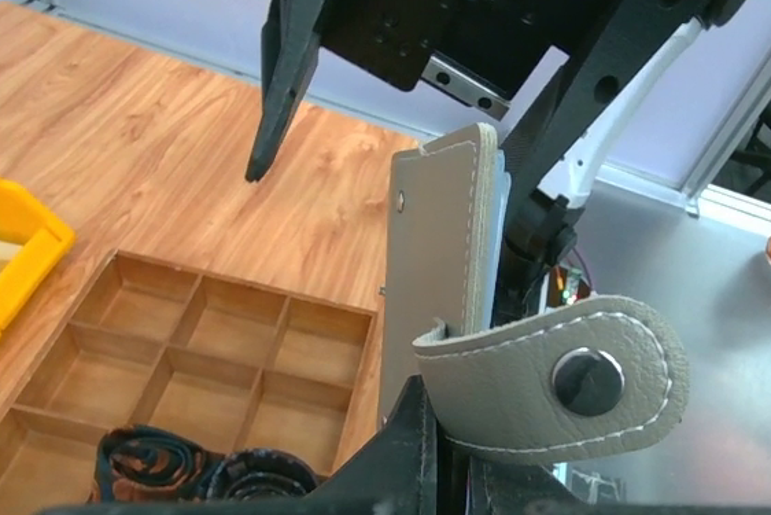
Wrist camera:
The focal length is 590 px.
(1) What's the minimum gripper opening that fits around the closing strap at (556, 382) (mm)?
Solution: 21
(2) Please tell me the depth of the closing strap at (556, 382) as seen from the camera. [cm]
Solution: 8.0
